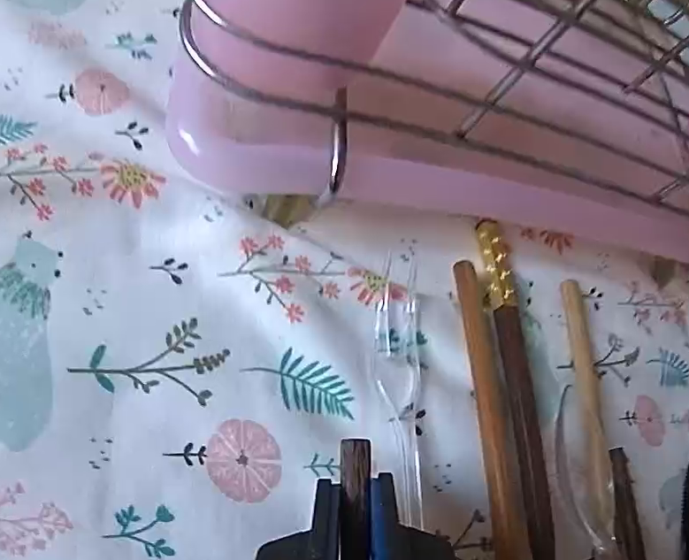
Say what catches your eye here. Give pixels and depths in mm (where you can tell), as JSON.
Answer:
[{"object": "glossy pink plastic tray", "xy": [441, 178], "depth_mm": 168}, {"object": "clear plastic fork", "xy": [406, 390]}, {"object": "clear spoon", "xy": [574, 479]}]

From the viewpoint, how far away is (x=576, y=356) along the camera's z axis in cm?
18.8

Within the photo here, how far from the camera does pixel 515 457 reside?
0.524 feet

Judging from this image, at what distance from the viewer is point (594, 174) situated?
0.614ft

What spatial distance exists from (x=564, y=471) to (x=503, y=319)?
5.7 cm

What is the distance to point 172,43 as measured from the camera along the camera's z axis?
7.61 inches

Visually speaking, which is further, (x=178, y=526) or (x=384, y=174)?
(x=384, y=174)

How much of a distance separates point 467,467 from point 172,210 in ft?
0.399

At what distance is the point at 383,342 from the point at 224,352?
0.049 m

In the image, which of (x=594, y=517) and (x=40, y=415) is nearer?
(x=40, y=415)

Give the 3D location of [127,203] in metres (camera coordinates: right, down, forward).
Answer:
(-0.068, -0.026, 0.161)

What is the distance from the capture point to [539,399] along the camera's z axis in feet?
0.580

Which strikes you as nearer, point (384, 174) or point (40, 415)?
point (40, 415)

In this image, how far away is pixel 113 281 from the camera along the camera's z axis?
151 millimetres

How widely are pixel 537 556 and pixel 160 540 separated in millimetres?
111

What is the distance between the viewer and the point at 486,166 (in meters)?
0.173

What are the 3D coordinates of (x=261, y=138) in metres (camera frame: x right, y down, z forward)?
(-0.023, -0.040, 0.149)

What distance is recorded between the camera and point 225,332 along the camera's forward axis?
0.155 m
